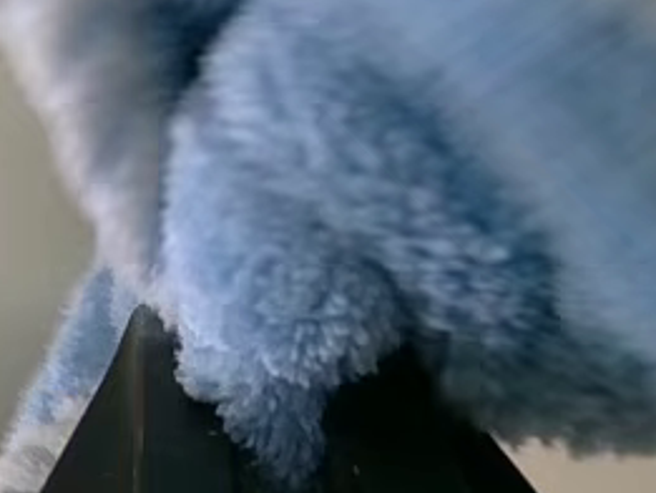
Question: What distance is the spot at (x=169, y=247) from the camera at?
Answer: Looks like 2.7 inches.

Question: Estimate the distance from the camera to the spot at (x=410, y=323).
Answer: The depth is 2.7 inches.

Question: does the spot at (x=594, y=320) exceed 6 inches in distance from the camera
Yes or no?
Answer: No

Question: camera to the spot at (x=322, y=486) distance pls
Answer: The depth is 2.7 inches.

Question: what depth is the spot at (x=214, y=101) at
Answer: It's roughly 2.7 inches from the lens.

Question: what is distance of the spot at (x=315, y=76) to the camera
Answer: 2.6 inches, roughly.

Question: Next, the distance between the spot at (x=214, y=101) and the spot at (x=169, y=247).
Answer: Just about 0.4 inches.

